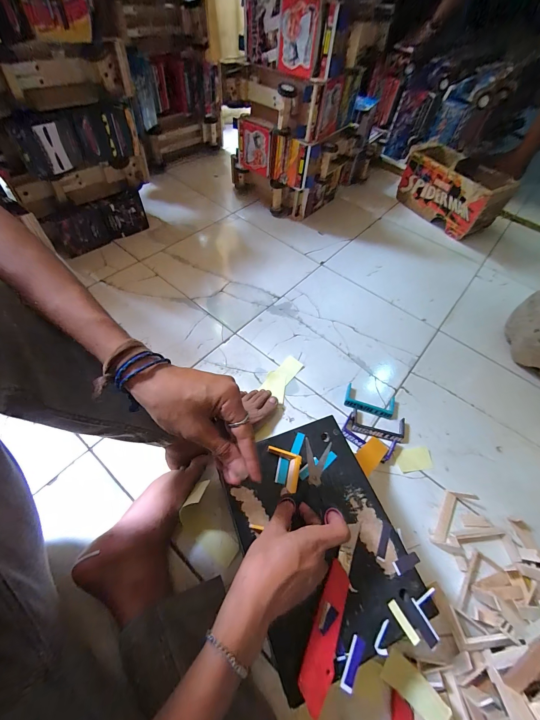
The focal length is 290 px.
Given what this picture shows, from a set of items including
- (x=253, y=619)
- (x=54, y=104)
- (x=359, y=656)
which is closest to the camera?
(x=253, y=619)

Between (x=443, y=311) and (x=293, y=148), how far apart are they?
636 millimetres

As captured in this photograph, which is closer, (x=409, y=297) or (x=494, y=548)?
(x=494, y=548)

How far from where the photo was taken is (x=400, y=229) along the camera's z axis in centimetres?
102.6

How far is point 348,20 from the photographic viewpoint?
0.625 meters

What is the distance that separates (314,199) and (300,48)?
15.17 inches

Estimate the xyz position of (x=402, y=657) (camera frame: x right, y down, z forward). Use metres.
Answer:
(0.188, 0.422, 0.406)

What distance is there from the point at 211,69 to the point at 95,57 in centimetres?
66.6

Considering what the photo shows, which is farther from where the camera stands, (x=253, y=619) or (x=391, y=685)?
(x=391, y=685)

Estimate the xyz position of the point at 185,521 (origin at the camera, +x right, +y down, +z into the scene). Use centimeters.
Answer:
(-14.8, 28.0, 49.9)

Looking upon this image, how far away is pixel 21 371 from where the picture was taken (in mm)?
254

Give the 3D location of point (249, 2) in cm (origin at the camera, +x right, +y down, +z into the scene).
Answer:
(-4.5, -79.8, 64.1)

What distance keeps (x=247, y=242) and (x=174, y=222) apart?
0.264 m

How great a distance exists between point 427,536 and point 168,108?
1428 mm

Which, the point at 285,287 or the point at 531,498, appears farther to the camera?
the point at 285,287

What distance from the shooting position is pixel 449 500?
54.1cm

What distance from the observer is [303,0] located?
0.601m

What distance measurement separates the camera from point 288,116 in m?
0.768

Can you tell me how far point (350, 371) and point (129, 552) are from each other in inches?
21.56

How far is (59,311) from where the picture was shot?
0.823 feet

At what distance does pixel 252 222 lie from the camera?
98.8 centimetres

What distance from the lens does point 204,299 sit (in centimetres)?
80.1

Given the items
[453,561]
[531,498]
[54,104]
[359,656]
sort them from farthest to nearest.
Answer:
[54,104], [531,498], [453,561], [359,656]
